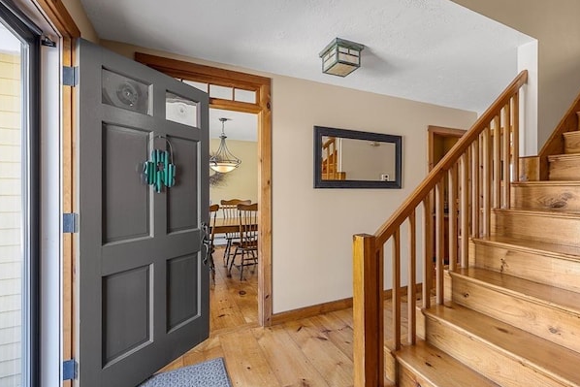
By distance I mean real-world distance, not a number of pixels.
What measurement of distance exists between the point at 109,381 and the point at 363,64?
285cm

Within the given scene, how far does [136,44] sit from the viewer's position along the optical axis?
2.15 metres

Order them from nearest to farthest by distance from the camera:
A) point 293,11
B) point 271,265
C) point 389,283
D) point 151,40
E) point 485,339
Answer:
point 485,339 → point 293,11 → point 151,40 → point 271,265 → point 389,283

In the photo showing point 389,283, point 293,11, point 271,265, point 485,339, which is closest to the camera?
point 485,339

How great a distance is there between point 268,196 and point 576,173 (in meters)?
2.27

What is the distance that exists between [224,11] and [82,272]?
1.70 metres

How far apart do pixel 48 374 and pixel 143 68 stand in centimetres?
181

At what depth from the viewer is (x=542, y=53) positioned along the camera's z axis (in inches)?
83.8

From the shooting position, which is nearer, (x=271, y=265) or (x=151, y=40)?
(x=151, y=40)

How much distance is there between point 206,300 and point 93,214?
1.09 metres

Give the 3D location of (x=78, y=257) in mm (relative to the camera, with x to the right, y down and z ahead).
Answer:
(-1132, 342, 1578)

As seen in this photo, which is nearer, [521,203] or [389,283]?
[521,203]

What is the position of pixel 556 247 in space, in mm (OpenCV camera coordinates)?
(1502, 306, 1598)

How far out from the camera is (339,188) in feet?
9.66

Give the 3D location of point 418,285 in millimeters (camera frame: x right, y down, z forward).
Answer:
(1491, 1067, 3326)

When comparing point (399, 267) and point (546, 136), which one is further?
point (546, 136)

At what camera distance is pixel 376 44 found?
212cm

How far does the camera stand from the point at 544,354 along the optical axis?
122cm

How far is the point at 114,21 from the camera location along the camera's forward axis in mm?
1860

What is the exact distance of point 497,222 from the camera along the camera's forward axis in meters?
1.98

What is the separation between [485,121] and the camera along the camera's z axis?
6.11 feet

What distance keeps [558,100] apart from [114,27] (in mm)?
3284

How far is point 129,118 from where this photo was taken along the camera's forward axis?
1.77m
